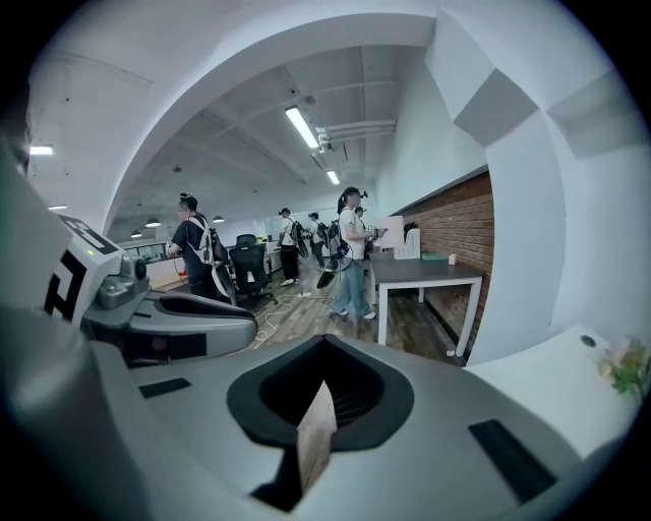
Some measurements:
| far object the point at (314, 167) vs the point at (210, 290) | the point at (314, 167) |
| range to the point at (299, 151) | 3.8 metres |
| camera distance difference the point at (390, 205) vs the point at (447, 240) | 2.1 metres |
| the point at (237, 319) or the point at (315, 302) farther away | the point at (315, 302) |
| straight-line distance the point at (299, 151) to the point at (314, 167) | 1.2 metres |
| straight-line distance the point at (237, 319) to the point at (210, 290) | 2.1 metres |
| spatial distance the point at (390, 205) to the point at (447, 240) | 2.4 metres |
